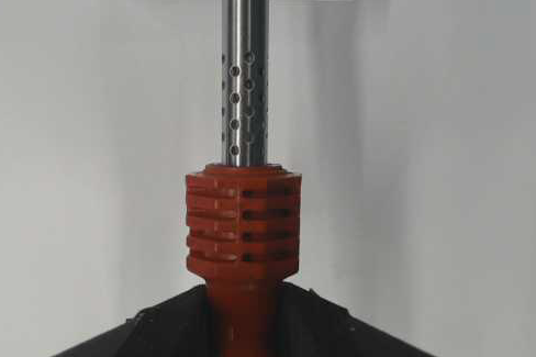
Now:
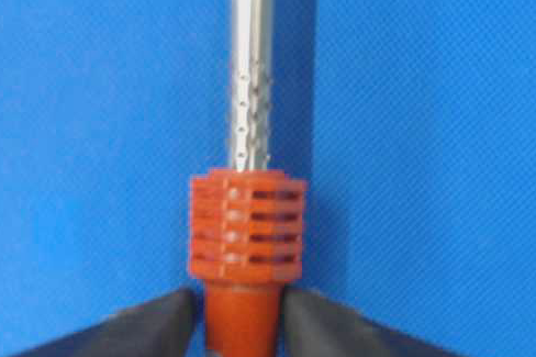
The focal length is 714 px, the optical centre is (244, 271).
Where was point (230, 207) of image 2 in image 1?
moved
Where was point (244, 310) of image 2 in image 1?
moved
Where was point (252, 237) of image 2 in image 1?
moved
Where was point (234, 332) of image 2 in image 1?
moved
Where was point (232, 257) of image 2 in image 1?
moved
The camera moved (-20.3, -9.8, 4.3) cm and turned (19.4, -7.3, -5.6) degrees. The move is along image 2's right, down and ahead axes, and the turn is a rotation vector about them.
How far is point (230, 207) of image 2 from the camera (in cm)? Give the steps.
Same point in image 1: it moved, so can't triangulate
Estimated depth: about 14.3 cm
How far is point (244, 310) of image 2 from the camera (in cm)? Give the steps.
Same point in image 1: it moved, so can't triangulate
Estimated depth: about 14.8 cm
